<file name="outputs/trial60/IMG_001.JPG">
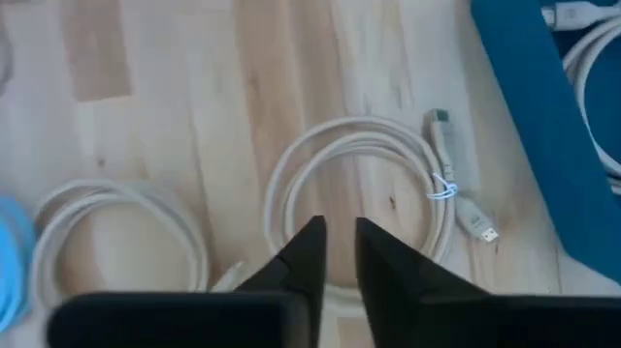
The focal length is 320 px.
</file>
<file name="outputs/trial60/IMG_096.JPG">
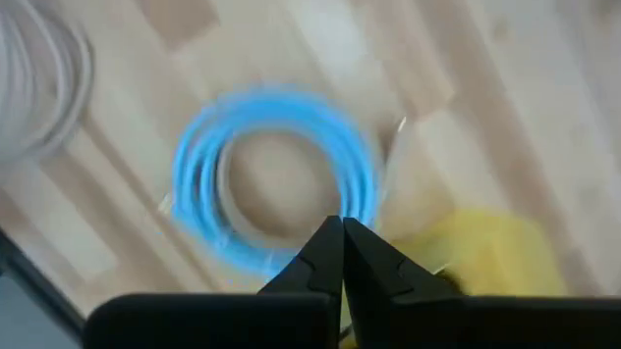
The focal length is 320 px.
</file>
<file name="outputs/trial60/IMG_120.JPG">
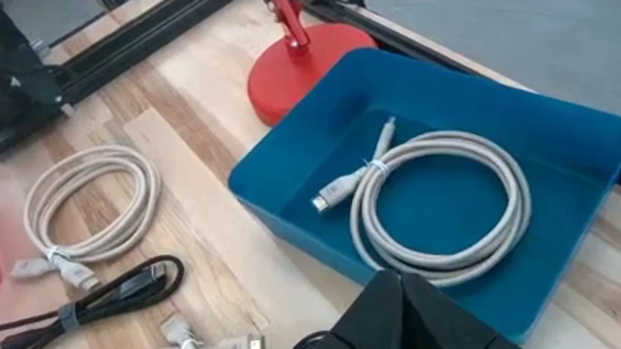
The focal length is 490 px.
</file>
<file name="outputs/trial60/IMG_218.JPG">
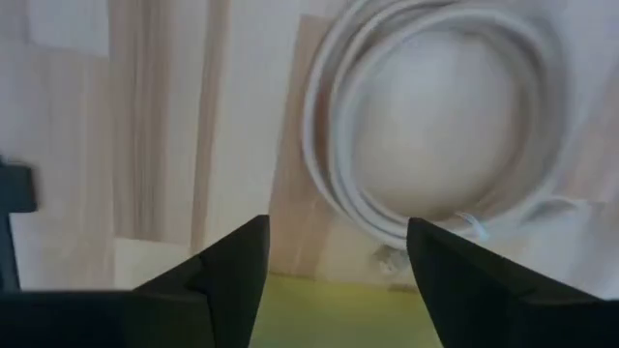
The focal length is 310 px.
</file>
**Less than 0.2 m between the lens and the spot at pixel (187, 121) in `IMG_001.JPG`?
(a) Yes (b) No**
(b) No

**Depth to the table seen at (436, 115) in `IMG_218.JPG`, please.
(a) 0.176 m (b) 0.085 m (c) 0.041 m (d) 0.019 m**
(a) 0.176 m

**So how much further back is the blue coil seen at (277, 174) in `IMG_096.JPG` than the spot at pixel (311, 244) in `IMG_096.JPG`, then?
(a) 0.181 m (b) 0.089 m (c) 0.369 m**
(a) 0.181 m

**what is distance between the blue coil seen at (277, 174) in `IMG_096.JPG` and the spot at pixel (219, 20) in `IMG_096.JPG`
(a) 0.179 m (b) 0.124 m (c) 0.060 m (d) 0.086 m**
(b) 0.124 m

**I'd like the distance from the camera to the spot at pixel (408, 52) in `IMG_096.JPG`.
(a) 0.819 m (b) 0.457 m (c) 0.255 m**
(c) 0.255 m

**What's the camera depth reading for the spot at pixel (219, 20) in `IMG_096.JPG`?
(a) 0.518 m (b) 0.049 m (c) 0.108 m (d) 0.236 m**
(d) 0.236 m

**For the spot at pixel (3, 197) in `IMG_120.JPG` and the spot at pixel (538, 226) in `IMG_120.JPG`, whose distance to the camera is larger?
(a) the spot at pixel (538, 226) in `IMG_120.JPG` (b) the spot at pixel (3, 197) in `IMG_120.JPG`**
(b) the spot at pixel (3, 197) in `IMG_120.JPG`

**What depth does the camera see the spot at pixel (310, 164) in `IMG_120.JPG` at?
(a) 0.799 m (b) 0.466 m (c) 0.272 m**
(b) 0.466 m

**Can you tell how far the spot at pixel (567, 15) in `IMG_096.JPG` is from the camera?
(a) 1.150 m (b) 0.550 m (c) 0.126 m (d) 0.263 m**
(d) 0.263 m

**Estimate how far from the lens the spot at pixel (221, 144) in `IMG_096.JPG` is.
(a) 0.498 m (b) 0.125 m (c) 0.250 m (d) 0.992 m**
(c) 0.250 m

